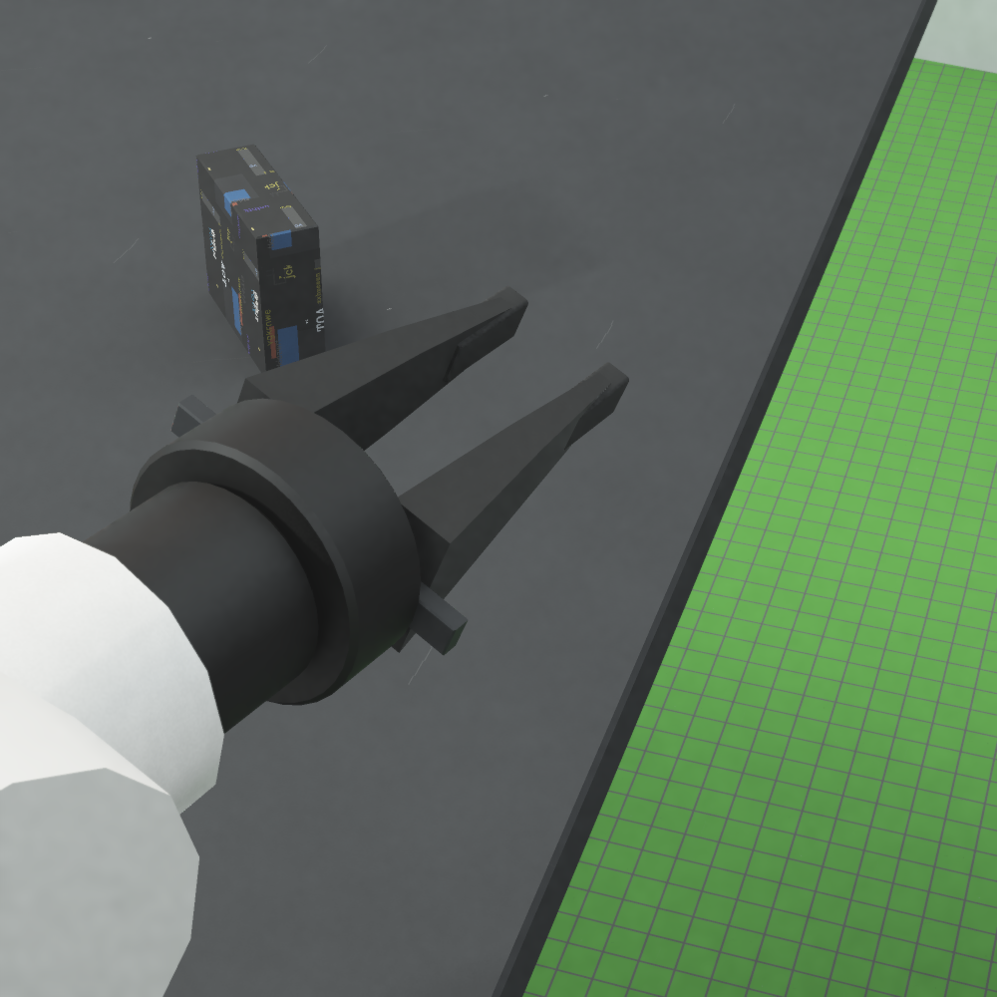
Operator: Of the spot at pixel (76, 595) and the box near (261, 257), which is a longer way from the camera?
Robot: The box near (261, 257).
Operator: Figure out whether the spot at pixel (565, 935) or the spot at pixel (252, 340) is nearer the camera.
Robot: The spot at pixel (252, 340).
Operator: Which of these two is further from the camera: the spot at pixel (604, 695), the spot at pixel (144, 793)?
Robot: The spot at pixel (604, 695).
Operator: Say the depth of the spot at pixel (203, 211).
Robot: Approximately 955 mm.
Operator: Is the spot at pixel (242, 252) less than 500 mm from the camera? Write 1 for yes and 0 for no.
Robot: 0
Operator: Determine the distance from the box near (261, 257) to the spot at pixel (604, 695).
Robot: Approximately 259 mm.
